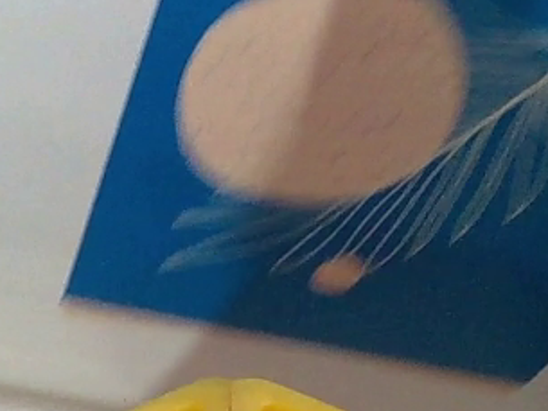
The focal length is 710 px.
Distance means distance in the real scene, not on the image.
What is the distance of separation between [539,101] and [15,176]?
33.2 cm

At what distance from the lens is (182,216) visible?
1.574 ft

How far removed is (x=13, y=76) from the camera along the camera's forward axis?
15.41 inches

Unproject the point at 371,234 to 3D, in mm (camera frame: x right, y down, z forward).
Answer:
(68, 20, 507)

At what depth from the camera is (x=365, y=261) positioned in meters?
0.526

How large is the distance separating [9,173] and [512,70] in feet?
1.036

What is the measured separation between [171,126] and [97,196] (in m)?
0.075

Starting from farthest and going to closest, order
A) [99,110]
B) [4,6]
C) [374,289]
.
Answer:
[374,289] → [99,110] → [4,6]

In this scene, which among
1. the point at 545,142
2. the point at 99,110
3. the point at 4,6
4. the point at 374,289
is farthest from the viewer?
the point at 374,289

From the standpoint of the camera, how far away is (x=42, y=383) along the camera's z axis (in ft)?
1.948

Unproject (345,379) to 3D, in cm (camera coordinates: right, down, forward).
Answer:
(6.1, 14.9, 62.7)

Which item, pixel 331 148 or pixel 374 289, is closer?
pixel 331 148

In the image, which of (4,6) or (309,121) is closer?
(4,6)

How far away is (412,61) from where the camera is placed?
16.22 inches

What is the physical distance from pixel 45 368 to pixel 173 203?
0.213m

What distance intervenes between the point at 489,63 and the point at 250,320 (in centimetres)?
26.7

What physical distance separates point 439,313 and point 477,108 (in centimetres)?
19.8

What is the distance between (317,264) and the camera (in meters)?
0.524

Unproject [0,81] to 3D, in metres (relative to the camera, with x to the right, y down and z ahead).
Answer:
(-0.158, -0.071, 0.393)

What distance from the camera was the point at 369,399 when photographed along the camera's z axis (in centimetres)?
65.0

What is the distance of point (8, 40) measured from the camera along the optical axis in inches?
14.80

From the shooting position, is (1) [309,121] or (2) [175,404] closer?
(2) [175,404]

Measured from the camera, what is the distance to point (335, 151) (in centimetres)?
45.3
